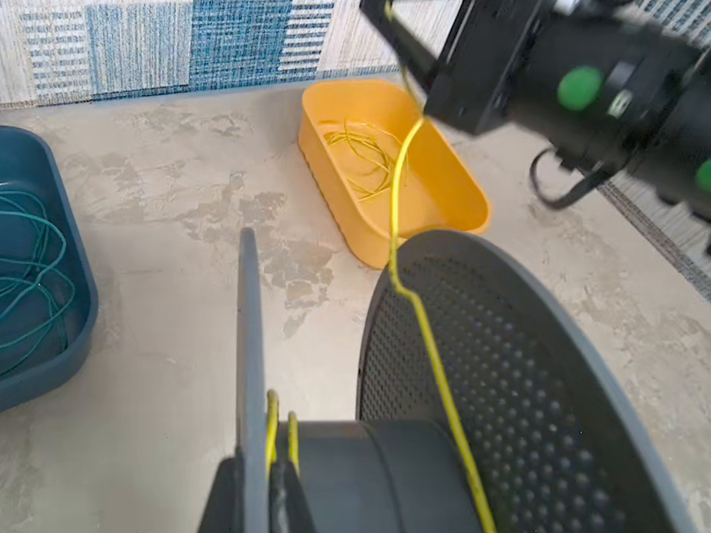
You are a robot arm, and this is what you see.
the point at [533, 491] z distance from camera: 110 mm
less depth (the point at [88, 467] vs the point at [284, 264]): the point at [88, 467]
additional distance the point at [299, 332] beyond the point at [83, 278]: 112 mm
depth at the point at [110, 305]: 401 mm
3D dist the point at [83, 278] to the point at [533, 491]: 348 mm
